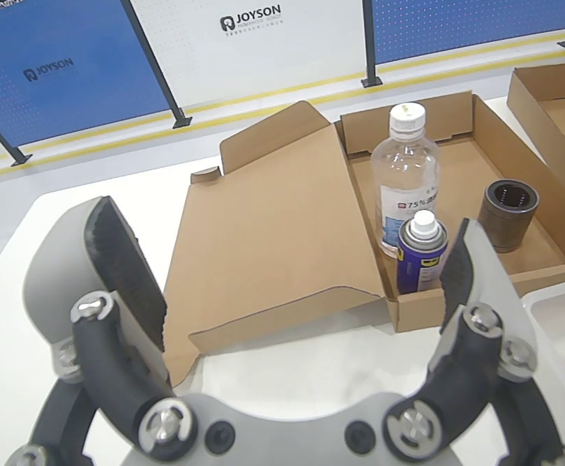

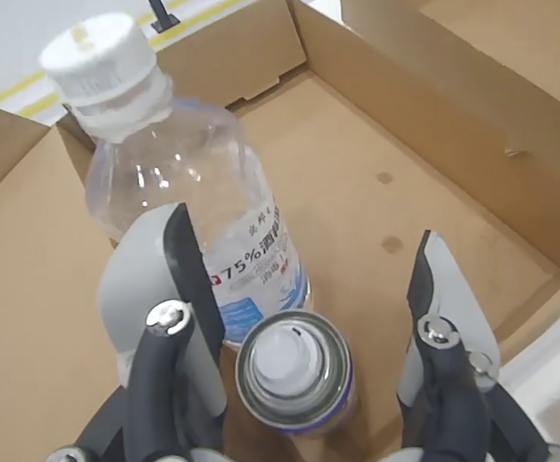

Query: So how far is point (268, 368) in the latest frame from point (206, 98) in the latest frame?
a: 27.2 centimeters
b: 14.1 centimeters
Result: a: 27.2 centimeters
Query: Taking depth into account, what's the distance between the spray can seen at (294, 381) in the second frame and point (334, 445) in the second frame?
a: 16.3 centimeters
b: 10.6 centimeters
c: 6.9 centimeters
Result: b: 10.6 centimeters
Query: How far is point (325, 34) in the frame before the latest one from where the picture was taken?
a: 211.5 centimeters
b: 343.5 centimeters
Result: a: 211.5 centimeters
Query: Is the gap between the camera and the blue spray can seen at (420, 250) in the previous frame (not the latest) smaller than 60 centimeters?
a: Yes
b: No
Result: a: Yes
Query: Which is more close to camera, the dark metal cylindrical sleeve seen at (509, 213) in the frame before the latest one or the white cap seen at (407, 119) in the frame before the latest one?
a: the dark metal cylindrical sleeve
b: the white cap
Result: b: the white cap
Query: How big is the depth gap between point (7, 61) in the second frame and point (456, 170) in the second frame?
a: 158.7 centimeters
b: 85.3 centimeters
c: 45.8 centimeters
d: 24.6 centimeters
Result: a: 158.7 centimeters
